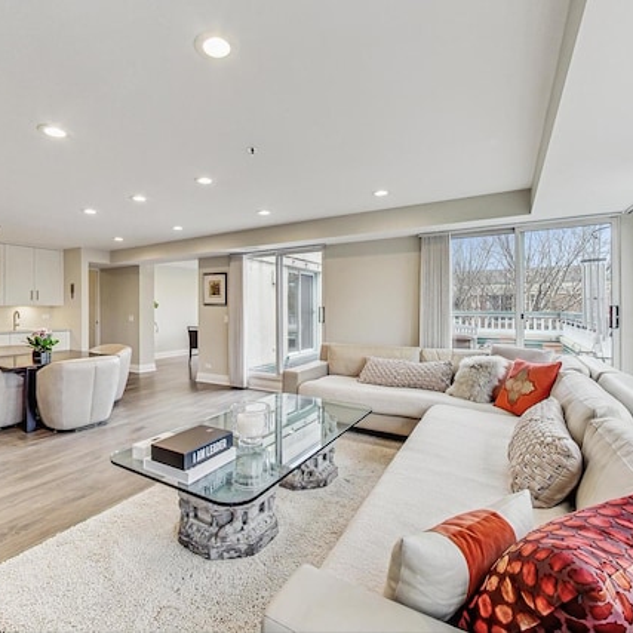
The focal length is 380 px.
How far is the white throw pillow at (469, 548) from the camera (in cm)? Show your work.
Edges: (525, 490), (415, 610)
Physical size ~ 36.6 cm
Size in the image = sqrt((525 - 415)**2 + (610 - 490)**2) = 163 px
Depth = focal length * physical size / size in the image = 380 * 36.6 / 163 = 85.3 cm
